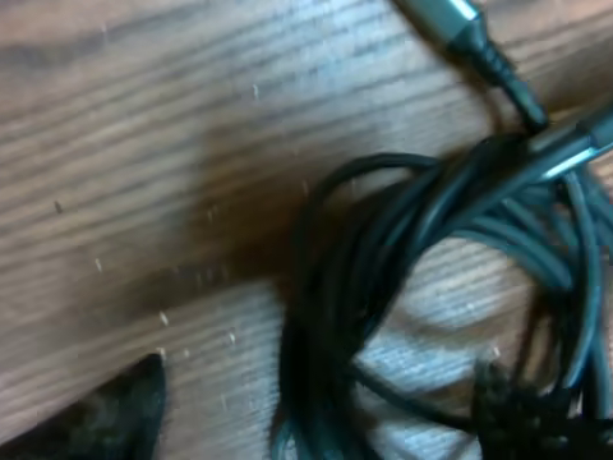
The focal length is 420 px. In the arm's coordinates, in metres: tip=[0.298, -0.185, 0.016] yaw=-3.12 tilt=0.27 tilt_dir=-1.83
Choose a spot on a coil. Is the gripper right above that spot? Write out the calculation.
Coil: pixel (475, 243)
Spot straight below the gripper: (317, 350)
Error right in the picture ≈ 0.046 m
Error up in the picture ≈ 0.025 m
Picture right, in the arm's axes = (cos(yaw), sin(yaw)) = (cos(-3.12), sin(-3.12)) = (-1.000, -0.022)
Picture up, in the arm's axes = (-sin(yaw), cos(yaw)) = (0.022, -1.000)
Move = error right × picture right + error up × picture up = 0.046 × (-1.000, -0.022) + 0.025 × (0.022, -1.000) = (-0.045, -0.026) m
New position = tip + move = (0.298, -0.185) + (-0.045, -0.026) = (0.253, -0.211) m
Length of the move = √((-0.045)² + (-0.026)²) = 0.052 m
Lined up (within 0.02 m)? 0.052 ≥ 0.02, so no
